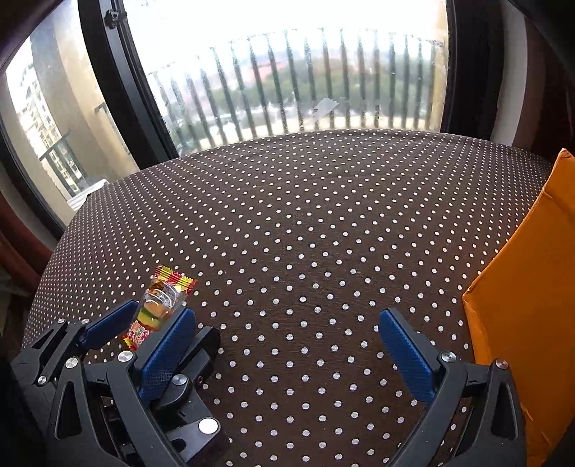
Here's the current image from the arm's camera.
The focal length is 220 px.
Distance from camera to the point at (445, 141) minus distance to the point at (292, 376): what is it?
Answer: About 10.6 centimeters
Find the distance between the point at (366, 413) and the point at (331, 362).
Answer: About 3.6 centimeters
Which is closer to where the photo was taken from, the point at (366, 413) or the point at (141, 247)?
Answer: The point at (366, 413)
Is it more than 5 centimeters from the camera to the point at (331, 362)? True or false?
Answer: True
Of the point at (308, 303) and the point at (429, 144), which is a longer way from the camera?
Answer: The point at (429, 144)
For the log: distance between the point at (445, 141) and the point at (292, 376)?
Answer: About 29.9 centimeters
Estimate the distance that separates the point at (308, 303) and the point at (429, 144).
Answer: About 23.0 centimeters
